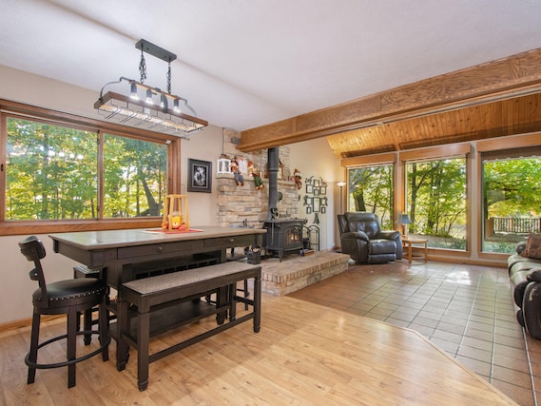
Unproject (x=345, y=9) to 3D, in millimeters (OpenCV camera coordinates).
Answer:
(483, -1244, 1771)

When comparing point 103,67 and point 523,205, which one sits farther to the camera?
point 523,205

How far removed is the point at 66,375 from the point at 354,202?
656 cm

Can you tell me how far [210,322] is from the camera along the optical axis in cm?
271

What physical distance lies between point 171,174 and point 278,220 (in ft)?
5.88

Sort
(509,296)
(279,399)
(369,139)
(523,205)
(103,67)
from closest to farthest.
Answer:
(279,399)
(103,67)
(509,296)
(523,205)
(369,139)

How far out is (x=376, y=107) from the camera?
2.98 metres

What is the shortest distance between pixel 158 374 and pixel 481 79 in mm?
3442

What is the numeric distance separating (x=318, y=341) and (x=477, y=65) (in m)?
2.75

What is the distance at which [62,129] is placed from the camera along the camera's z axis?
297 cm

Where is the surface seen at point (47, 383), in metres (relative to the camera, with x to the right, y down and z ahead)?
(-1.43, 1.16, 1.80)

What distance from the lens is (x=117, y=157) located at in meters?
3.37

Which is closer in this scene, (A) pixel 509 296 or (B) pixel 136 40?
(B) pixel 136 40

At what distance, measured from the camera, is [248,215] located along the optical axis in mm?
4628

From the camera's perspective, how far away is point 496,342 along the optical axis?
7.63ft

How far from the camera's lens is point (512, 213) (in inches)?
205

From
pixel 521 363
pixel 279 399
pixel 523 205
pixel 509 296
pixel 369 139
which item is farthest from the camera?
pixel 369 139

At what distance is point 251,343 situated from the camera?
230 centimetres

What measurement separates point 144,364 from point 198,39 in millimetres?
2284

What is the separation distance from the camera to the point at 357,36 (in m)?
2.05

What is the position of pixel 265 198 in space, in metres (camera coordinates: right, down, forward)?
(-0.08, -0.08, 4.99)

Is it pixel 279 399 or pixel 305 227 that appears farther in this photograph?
pixel 305 227

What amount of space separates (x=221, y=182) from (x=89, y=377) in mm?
2861
